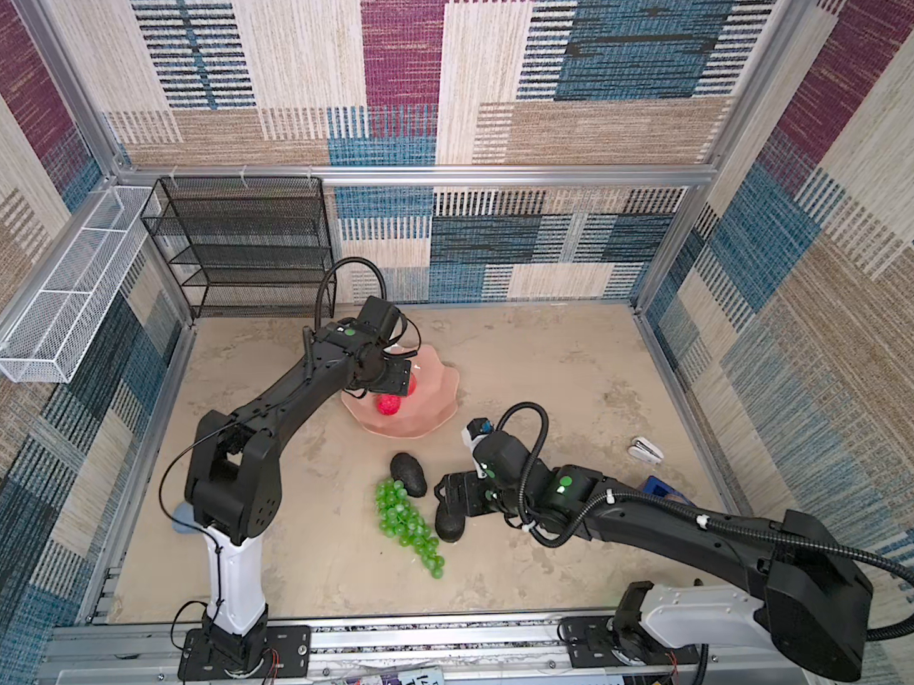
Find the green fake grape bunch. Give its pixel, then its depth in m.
(397, 517), 0.842 m
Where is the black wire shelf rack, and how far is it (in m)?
(231, 247), 1.124 m
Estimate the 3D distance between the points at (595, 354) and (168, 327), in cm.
105.8
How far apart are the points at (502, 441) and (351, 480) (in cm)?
39.6
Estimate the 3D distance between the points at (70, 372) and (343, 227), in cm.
62.5
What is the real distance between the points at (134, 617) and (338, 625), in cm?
33.9
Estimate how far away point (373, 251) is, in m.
1.146
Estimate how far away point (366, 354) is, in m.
0.666
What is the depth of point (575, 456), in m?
0.964
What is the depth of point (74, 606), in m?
0.829
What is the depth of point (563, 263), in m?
1.189
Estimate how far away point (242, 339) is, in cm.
117.8
